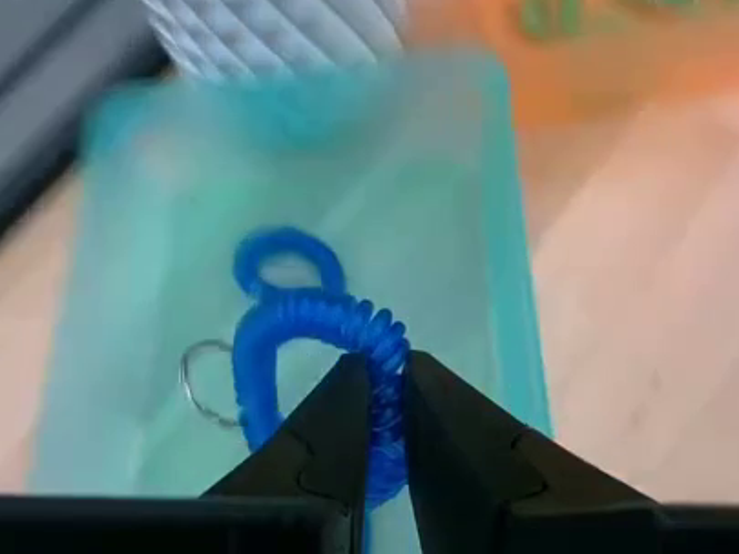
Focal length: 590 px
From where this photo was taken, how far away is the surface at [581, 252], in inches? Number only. 11
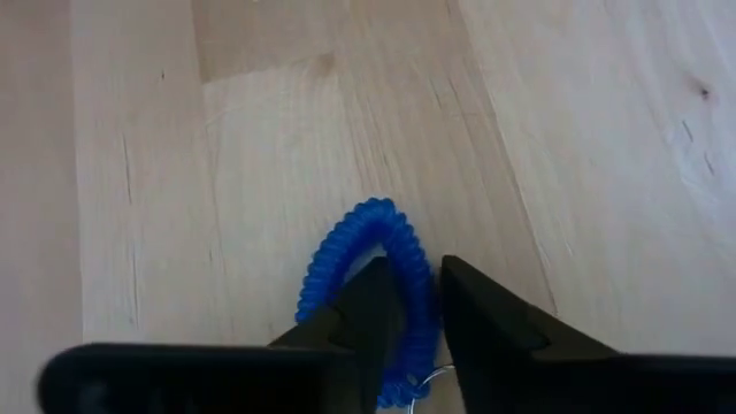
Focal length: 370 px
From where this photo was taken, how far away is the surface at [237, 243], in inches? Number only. 4
